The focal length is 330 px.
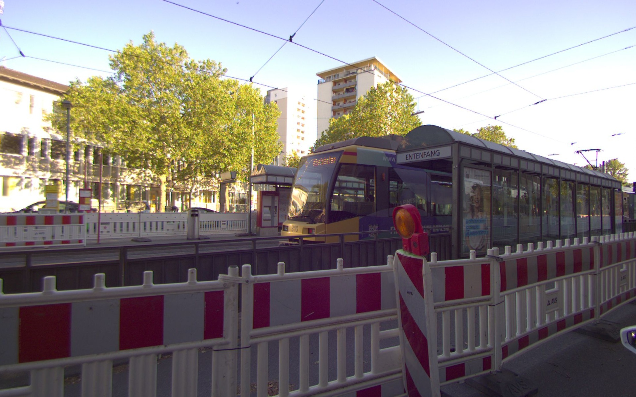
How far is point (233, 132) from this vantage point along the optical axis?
1320 inches

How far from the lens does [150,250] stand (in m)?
10.1

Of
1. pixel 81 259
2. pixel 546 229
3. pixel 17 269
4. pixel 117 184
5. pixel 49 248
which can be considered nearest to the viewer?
pixel 49 248

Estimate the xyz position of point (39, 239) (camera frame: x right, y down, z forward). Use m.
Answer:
(-8.02, 1.05, 9.31)

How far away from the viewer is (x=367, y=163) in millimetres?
8347

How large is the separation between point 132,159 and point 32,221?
82.4 ft

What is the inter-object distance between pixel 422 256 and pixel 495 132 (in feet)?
229

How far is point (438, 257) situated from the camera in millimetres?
6403

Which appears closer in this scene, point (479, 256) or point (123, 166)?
point (479, 256)

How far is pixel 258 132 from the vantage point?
131ft

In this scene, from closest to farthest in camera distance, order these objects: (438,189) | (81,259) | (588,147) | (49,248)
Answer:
(49,248), (81,259), (438,189), (588,147)

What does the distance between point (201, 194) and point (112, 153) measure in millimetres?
19297

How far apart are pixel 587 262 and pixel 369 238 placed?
15.8 ft

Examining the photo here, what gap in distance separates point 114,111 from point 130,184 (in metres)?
14.9

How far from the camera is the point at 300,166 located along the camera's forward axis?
893 cm

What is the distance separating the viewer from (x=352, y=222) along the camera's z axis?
8.03 m

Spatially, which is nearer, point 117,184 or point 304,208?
point 304,208

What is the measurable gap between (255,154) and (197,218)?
28.0 m

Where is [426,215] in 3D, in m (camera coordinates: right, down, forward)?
(3.13, 0.41, 9.60)

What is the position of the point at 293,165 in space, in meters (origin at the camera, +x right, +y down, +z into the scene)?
(-0.73, -0.93, 8.98)

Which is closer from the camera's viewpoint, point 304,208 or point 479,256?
point 479,256

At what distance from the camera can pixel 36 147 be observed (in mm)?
30894

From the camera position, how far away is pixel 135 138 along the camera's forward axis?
104 feet
